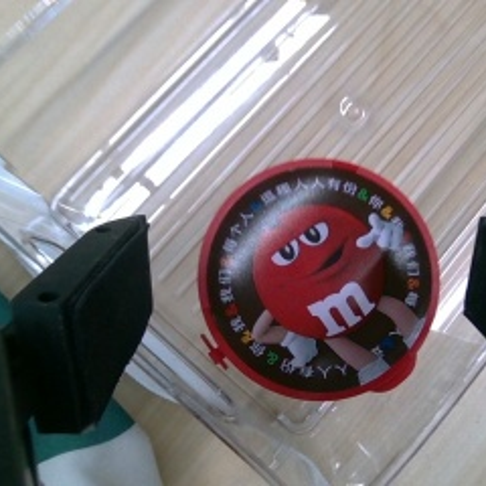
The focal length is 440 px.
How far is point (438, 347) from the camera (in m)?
0.20
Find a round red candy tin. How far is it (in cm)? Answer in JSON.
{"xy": [318, 258], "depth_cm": 11.5}
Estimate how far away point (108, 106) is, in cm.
20.6
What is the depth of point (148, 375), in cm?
18.8
